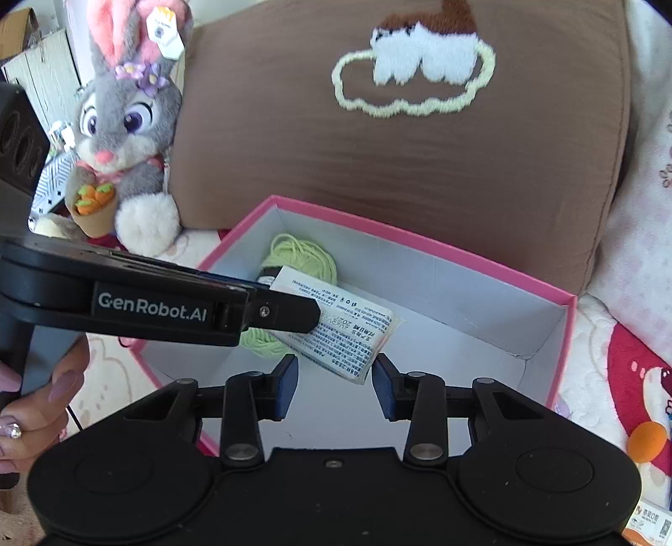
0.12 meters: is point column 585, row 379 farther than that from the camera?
Yes
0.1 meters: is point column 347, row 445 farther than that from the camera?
Yes
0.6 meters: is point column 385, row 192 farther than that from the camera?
No
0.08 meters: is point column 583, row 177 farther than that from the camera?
Yes
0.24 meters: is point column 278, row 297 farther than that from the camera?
No
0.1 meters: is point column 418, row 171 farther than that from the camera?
Yes
